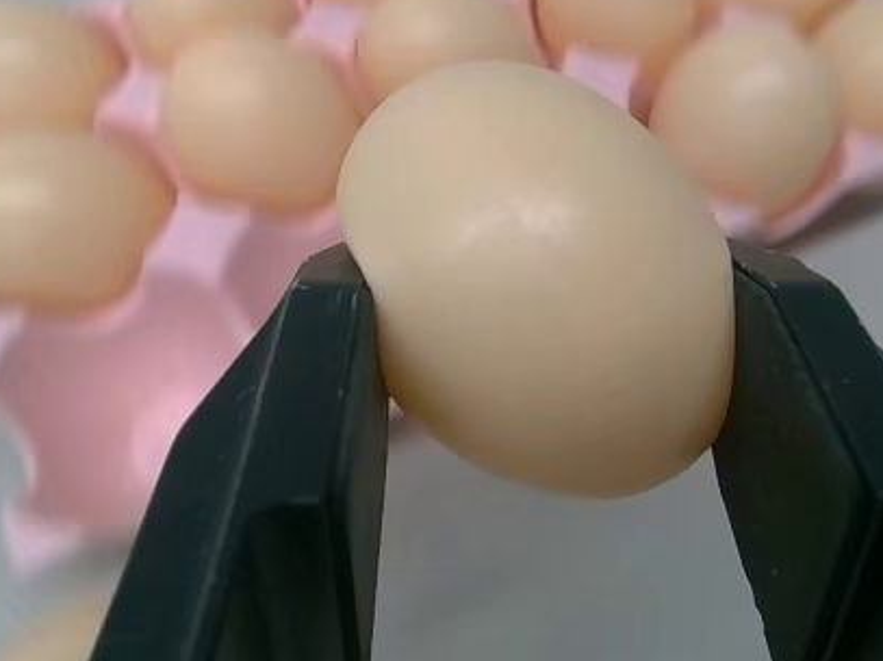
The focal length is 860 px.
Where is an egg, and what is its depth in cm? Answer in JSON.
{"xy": [541, 256], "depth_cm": 8.2}
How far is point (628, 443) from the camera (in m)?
0.083
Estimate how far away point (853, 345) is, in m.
0.075
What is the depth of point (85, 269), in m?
0.166
